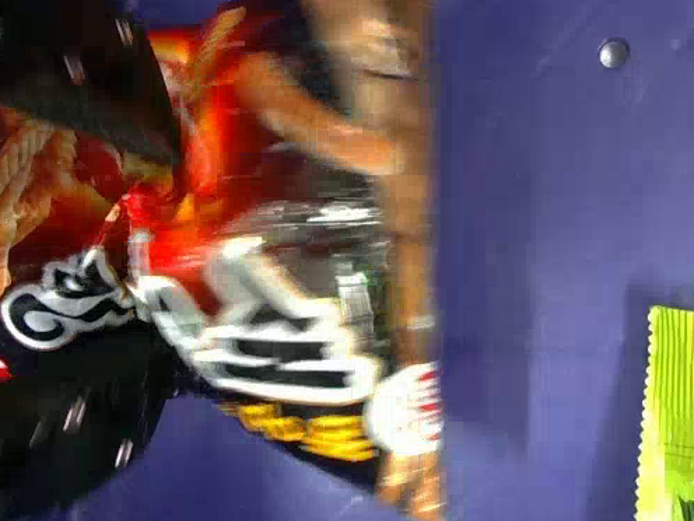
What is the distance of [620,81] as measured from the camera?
0.528ft

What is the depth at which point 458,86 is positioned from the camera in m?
0.183

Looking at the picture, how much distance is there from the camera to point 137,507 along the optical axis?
262 millimetres

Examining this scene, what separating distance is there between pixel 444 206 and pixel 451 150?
0.063ft

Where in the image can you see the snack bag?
[304, 285]

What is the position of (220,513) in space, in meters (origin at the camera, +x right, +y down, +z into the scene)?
(-0.054, 0.108, 0.241)

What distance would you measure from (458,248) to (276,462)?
11.5 cm

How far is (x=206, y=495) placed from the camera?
244 mm

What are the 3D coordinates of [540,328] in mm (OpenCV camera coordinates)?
(63, 22, 178)

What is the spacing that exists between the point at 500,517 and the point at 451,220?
0.103 m

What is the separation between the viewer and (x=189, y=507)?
24.9 cm

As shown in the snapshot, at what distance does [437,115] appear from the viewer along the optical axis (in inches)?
7.36

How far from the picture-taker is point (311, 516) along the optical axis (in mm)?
222

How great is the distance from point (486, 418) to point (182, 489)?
14.3 centimetres

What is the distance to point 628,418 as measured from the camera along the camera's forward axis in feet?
0.550
